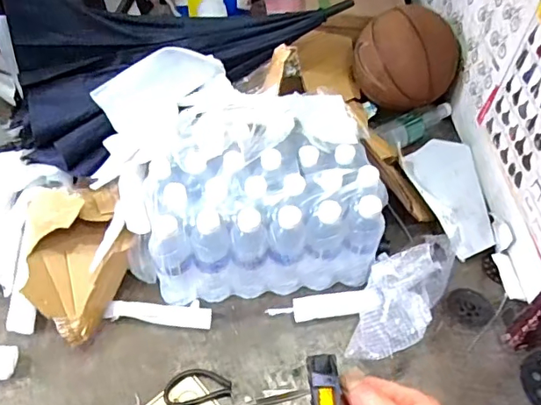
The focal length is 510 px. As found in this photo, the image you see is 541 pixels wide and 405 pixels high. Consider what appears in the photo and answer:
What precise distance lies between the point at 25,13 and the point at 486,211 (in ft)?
3.125

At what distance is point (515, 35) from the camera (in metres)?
0.936

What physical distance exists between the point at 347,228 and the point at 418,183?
302 millimetres

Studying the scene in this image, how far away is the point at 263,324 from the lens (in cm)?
89.6

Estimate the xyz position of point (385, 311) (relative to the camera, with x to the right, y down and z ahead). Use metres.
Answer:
(0.179, 0.169, 0.796)

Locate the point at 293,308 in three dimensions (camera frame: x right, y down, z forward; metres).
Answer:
(0.041, 0.184, 0.896)

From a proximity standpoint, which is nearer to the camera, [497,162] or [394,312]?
[394,312]

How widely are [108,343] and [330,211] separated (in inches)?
16.80

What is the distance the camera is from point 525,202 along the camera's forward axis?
90.9 centimetres

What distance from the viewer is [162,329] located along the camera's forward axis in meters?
0.871

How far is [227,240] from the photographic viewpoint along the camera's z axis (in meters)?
0.804

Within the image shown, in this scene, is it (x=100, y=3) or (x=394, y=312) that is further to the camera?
(x=100, y=3)

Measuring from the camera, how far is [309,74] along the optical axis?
1273mm

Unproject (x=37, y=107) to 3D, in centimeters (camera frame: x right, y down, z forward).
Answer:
(-43.1, -17.6, 94.7)

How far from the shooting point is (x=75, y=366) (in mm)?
829

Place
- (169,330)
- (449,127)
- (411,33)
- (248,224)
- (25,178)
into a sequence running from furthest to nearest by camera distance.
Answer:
(449,127) > (411,33) > (25,178) > (169,330) > (248,224)

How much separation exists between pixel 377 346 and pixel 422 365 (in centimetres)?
9.0

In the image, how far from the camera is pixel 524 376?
0.843m

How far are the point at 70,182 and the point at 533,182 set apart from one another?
858 mm

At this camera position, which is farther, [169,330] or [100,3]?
[100,3]

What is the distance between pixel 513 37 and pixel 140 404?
0.908 metres

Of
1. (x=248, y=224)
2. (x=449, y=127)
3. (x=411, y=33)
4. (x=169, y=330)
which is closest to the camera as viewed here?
(x=248, y=224)

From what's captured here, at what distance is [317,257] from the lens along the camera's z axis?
83.7 cm
